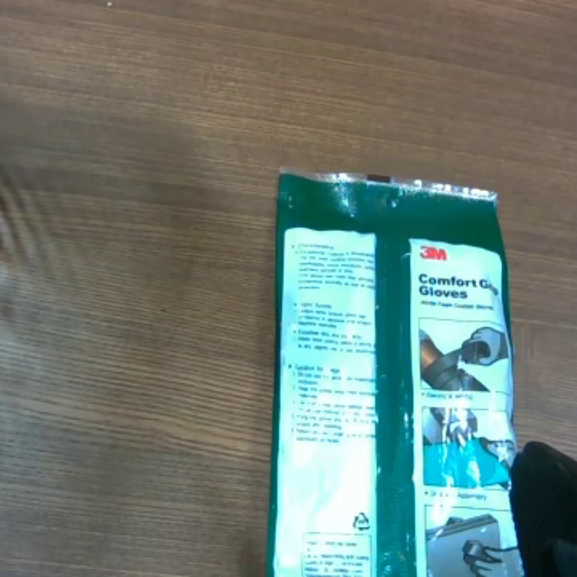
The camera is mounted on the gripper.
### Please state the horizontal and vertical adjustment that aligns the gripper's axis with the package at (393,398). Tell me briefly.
Move 3.0 inches to the right and 3.7 inches down.

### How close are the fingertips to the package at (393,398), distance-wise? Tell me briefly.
I'd put it at 7.4 inches.

